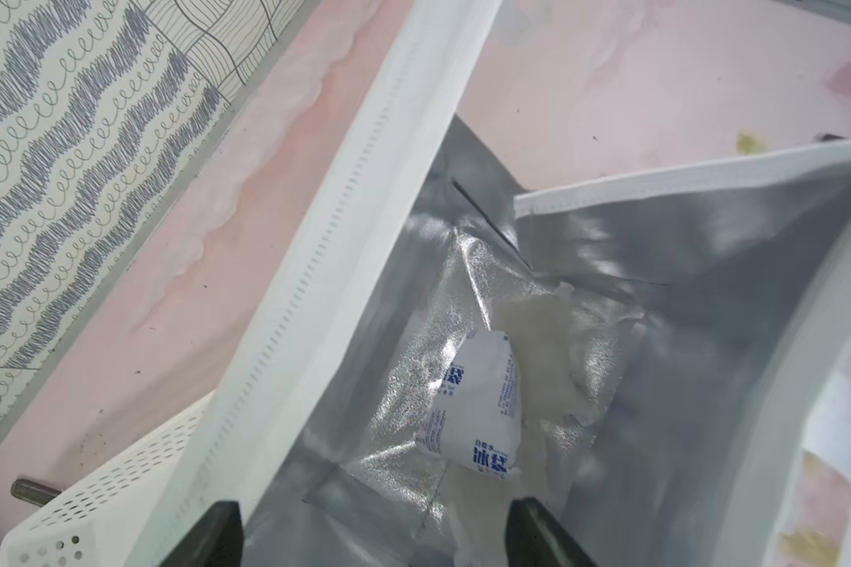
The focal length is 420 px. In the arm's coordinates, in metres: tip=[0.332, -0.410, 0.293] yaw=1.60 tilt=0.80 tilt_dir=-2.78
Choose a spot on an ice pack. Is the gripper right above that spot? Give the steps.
Ice pack: pixel (485, 406)
Where the gripper would land: (473, 451)
Offset right in the picture ≈ 0.010 m
Offset up in the picture ≈ 0.029 m
Picture right, in the arm's axes = (cos(yaw), sin(yaw)) = (cos(1.60), sin(1.60)) = (-0.029, 1.000)
Picture up, in the arm's axes = (-sin(yaw), cos(yaw)) = (-1.000, -0.029)
Move = offset right × picture right + offset up × picture up = 0.010 × (-0.029, 1.000) + 0.029 × (-1.000, -0.029) = (-0.029, 0.009) m
Target = tip + move = (0.332, -0.410) + (-0.029, 0.009) = (0.303, -0.401) m
Distance to move = √((-0.029)² + 0.009²) = 0.030 m
Lined up (within 0.02 m)? 0.030 ≥ 0.02, so no
